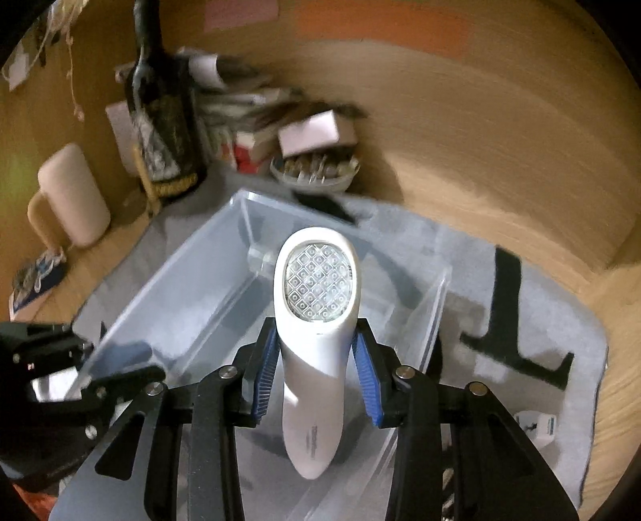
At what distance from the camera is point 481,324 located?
18.7 cm

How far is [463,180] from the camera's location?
9.88 inches

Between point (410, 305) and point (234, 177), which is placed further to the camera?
point (234, 177)

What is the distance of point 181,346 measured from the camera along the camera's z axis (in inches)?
6.80

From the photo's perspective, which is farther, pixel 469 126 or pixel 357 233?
pixel 469 126

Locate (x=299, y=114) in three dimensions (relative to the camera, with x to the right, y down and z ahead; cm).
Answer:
(-1.5, -16.0, 22.7)

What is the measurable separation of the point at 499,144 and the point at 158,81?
36.6 centimetres

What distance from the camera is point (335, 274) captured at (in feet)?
0.358

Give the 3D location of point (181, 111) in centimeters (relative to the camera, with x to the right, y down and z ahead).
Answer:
(-13.5, -15.7, 18.9)

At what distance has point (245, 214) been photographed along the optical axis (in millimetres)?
188

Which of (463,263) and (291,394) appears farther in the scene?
(463,263)

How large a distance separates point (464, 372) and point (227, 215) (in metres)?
0.224

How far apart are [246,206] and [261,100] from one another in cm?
12.8

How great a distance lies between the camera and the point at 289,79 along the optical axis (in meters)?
0.266

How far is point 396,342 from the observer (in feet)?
0.580

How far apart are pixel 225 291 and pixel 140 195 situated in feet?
0.946

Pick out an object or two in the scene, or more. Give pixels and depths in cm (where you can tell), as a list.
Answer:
- bin (192, 297): 16.4 cm
- pink bottle (71, 196)
- small white charger (541, 427)

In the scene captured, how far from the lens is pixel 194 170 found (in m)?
0.246
